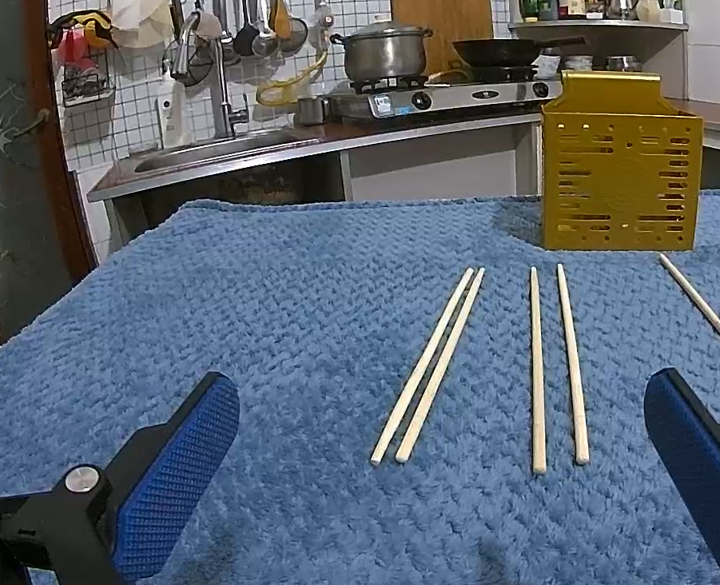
Operator: Is the surface at x=44, y=264 located more distant from the camera compared to the surface at x=323, y=325? Write 1 for yes and 0 for no.
Robot: 1
Operator: Which is further off, the surface at x=690, y=121 or the surface at x=685, y=13?
Robot: The surface at x=685, y=13.
Operator: Report the point-to-point distance between the surface at x=711, y=105 and the surface at x=44, y=264.
Robot: Roughly 2.50 meters.
Operator: How long would a straight line from the surface at x=323, y=325 to the surface at x=685, y=13 be?
Robot: Roughly 2.01 meters.
Operator: From the camera's point of view, which is nearer: the surface at x=711, y=105 or the surface at x=485, y=460?
Robot: The surface at x=485, y=460.
Operator: The surface at x=363, y=172 and the surface at x=690, y=121: distance?
Robot: Roughly 0.95 meters.
Operator: What's the camera's distance to the surface at x=363, y=172?
Robot: Roughly 1.23 meters.
